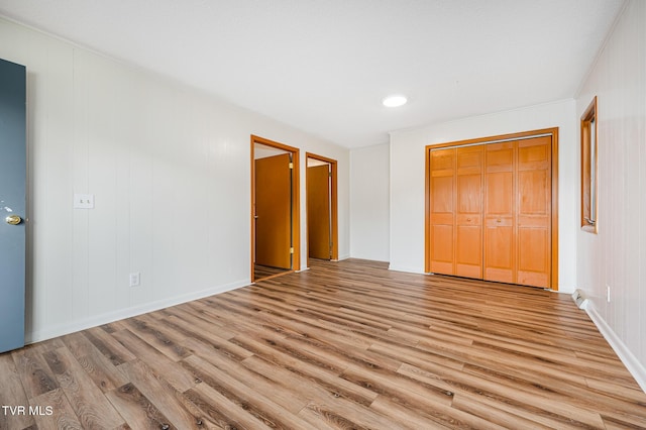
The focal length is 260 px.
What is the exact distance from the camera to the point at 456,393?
148 centimetres

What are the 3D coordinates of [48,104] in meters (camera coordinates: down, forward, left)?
(-0.89, 2.14, 2.21)

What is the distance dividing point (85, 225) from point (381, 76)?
311 centimetres

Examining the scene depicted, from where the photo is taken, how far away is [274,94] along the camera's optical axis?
10.4ft

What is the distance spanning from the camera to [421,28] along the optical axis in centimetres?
203

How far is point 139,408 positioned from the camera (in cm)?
138

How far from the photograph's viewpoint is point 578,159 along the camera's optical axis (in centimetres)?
312

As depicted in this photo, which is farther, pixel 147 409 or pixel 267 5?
pixel 267 5

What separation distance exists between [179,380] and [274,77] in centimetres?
272

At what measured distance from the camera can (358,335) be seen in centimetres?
218

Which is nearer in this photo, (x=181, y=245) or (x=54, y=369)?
(x=54, y=369)

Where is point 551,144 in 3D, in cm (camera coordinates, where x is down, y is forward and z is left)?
(-91, 343, -296)

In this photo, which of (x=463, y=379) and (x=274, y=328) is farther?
(x=274, y=328)

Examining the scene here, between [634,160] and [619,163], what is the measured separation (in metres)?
0.28

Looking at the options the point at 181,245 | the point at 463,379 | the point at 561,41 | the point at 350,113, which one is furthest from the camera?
the point at 350,113

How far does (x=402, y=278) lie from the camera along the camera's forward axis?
162 inches

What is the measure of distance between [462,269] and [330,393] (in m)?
3.33

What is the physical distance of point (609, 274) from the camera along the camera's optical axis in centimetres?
211

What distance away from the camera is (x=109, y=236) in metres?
2.44

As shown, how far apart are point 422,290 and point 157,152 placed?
11.5 ft

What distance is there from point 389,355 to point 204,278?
2.34m

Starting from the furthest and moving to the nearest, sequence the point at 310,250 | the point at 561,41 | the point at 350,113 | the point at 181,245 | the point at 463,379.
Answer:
1. the point at 310,250
2. the point at 350,113
3. the point at 181,245
4. the point at 561,41
5. the point at 463,379

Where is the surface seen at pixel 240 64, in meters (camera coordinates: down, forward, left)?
(-1.43, 2.52, 0.78)
